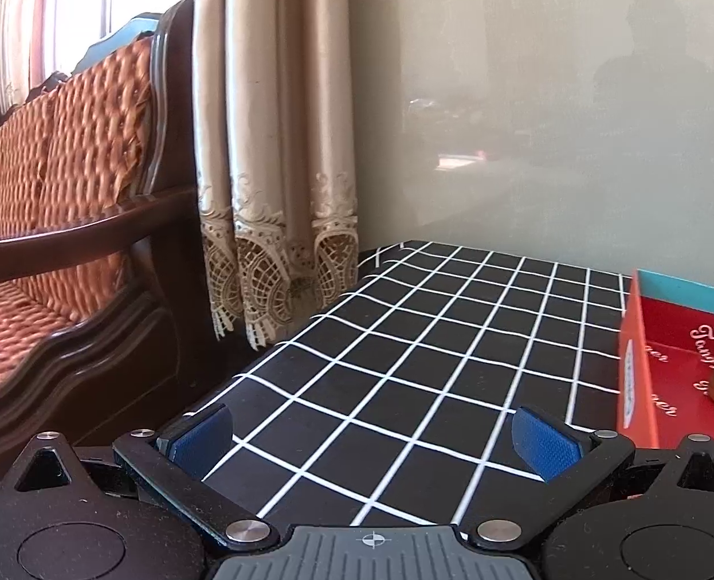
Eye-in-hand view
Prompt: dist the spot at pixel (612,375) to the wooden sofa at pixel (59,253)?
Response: about 22.0 inches

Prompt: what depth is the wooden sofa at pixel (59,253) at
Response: about 16.2 inches

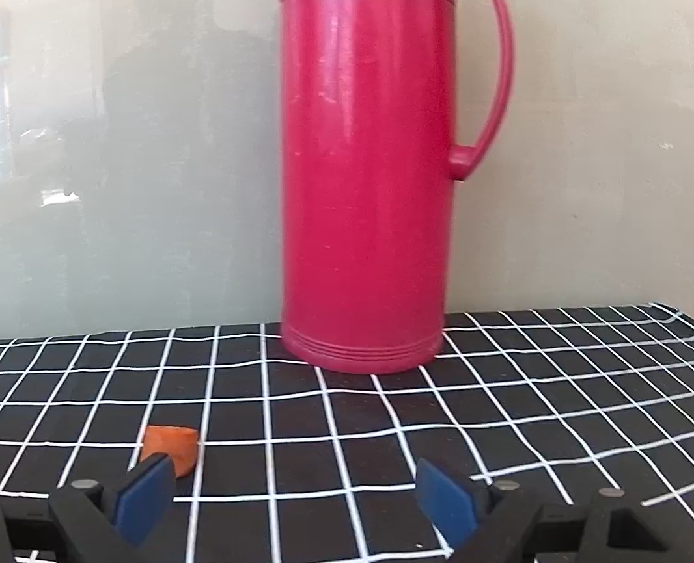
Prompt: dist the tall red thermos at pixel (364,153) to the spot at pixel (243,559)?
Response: about 10.0 inches

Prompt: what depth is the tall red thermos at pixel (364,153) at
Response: about 12.5 inches

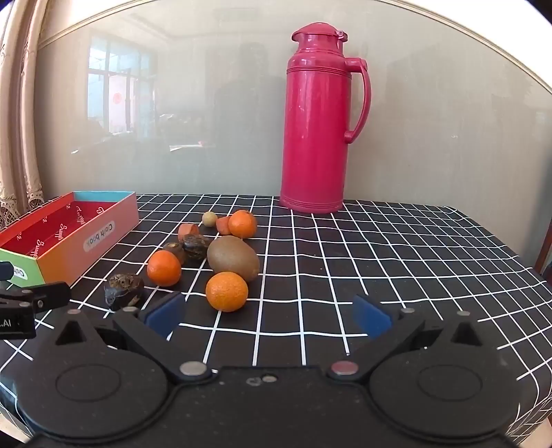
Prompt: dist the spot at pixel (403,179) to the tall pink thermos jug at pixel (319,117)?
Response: about 11.8 inches

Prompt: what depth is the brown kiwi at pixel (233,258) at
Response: about 10.4 inches

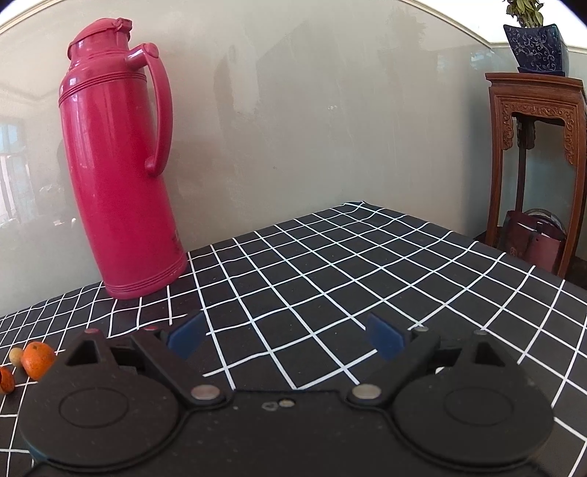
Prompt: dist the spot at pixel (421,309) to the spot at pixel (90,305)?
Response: about 16.0 inches

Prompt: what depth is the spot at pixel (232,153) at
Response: about 17.2 inches

